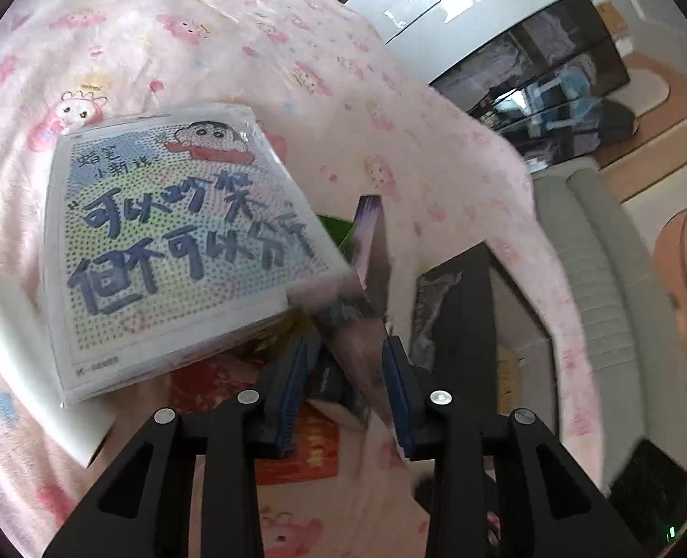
How far is the point at [435, 57] from me, looking through this camera (centimetres)? 131.0 centimeters
How far is the point at [378, 174] from me, looking through this camera (centimetres)? 38.5 centimeters
How far is the point at [489, 421] from me, looking through this camera (centimetres)? 6.9 centimeters
How far is the point at [233, 67] from me, looking through this camera (centimetres)? 25.6 centimeters
How far is the point at [394, 300] from me, looking through this camera (centimetres)? 31.2 centimeters
How far is the point at [522, 258] from me, looking through this camera (centimetres)? 65.5 centimeters
Tell me if the point at [191, 358] is nearer to the camera than 20 centimeters. yes
